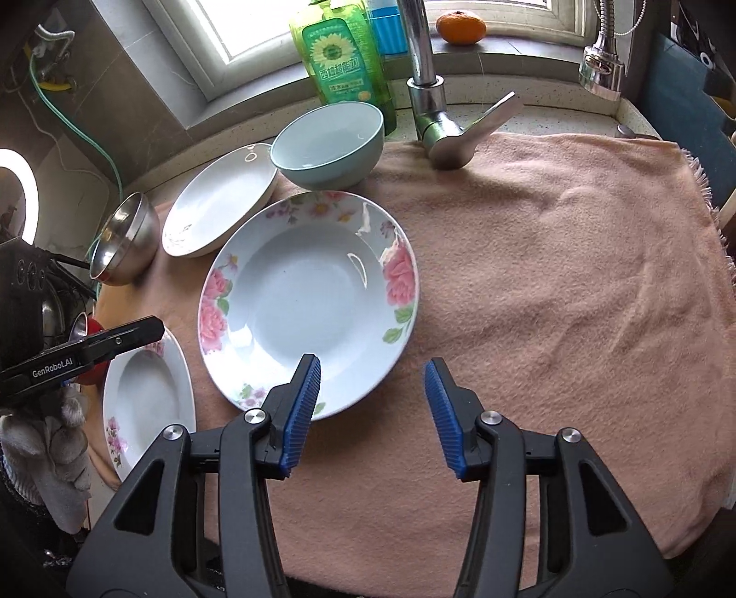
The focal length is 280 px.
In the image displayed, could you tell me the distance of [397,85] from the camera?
0.330m

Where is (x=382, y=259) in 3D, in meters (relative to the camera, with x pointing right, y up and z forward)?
(0.009, 0.022, 0.198)

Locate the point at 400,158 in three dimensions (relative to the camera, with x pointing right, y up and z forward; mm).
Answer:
(31, 135, 267)

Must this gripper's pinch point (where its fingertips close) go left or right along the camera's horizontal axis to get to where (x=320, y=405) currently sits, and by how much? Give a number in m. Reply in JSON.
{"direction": "left", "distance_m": 0.031}

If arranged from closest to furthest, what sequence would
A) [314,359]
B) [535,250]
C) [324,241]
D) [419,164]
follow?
1. [314,359]
2. [535,250]
3. [324,241]
4. [419,164]

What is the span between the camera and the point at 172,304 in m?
0.268

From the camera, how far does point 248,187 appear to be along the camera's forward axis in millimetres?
315

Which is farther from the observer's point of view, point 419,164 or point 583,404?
point 419,164

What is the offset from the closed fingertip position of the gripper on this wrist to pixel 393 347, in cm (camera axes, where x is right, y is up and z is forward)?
(1.3, 0.4, 3.5)

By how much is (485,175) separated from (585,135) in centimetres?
15.6

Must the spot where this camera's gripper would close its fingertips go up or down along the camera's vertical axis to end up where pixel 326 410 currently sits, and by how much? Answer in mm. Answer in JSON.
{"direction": "down", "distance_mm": 34}

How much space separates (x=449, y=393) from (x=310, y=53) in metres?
0.341

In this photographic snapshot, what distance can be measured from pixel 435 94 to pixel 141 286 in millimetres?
432

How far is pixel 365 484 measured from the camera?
15.9 cm

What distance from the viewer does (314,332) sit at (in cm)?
20.8

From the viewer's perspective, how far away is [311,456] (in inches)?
6.87

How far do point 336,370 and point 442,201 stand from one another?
0.161m

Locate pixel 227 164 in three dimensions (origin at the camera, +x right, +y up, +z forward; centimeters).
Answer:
(-19.8, 17.6, 33.1)

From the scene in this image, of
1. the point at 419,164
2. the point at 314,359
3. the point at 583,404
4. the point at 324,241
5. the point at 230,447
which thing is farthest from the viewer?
the point at 419,164

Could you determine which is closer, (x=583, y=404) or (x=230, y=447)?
(x=230, y=447)

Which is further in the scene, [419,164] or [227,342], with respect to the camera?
[419,164]

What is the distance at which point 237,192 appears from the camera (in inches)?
12.52

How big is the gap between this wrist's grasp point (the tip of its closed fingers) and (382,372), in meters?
0.030

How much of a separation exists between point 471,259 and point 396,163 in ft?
0.427

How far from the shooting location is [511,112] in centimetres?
17.8

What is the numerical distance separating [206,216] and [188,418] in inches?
9.90

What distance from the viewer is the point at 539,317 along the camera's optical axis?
0.567 ft
